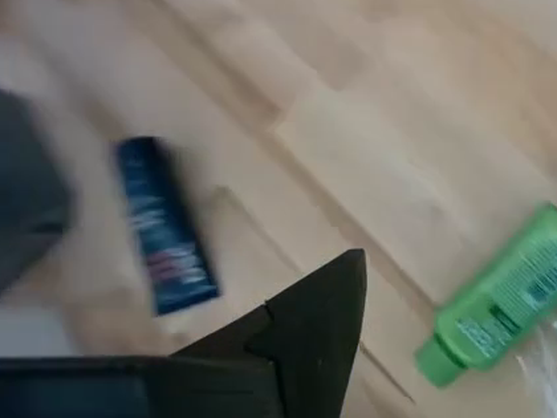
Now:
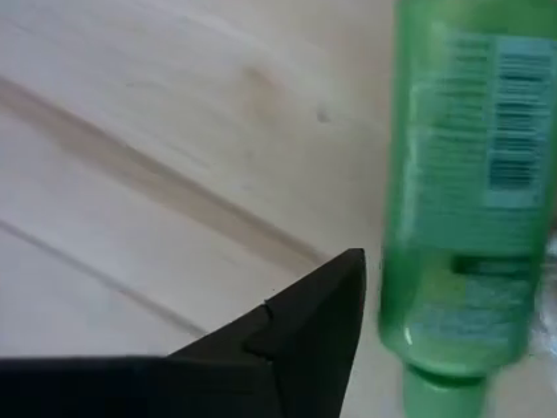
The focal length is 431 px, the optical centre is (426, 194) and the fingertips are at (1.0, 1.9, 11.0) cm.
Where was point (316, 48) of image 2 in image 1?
[470, 206]
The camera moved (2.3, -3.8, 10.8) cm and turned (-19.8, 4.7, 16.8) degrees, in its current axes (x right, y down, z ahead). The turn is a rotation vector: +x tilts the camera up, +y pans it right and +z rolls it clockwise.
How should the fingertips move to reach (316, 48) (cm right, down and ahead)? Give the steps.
In image 1: (470, 206)
Lens distortion: small
Without the rotation = (470, 206) rotated by (19.8, -4.7, -16.8) degrees = (415, 46)
Parallax in x = 415 - 316 = 99 px
Pixels from centre = 415 - 426 = -11 px
Depth = (focal length × move right - pixels from centre × move ahead) / parallax = (431 × 2.3 - (-11) × 10.8) / 99 = (991.3 - (-118.8)) / 99 = 1110.1 / 99 = 11.2 cm
Right of the camera = (x - centre x) × depth / focal length = (316 - 426) × 11.2 / 431 = -2.9 cm
Down from the camera = (y - centre y) × depth / focal length = (48 - 194) × 11.2 / 431 = -3.8 cm
Offset = (right, down, depth) - fingertips = (-2.9, -3.8, 11.2) - (1.0, 1.9, 11.0) = (-3.9, -5.7, 0.2) cm
Would closing now pinch that exact spot? no
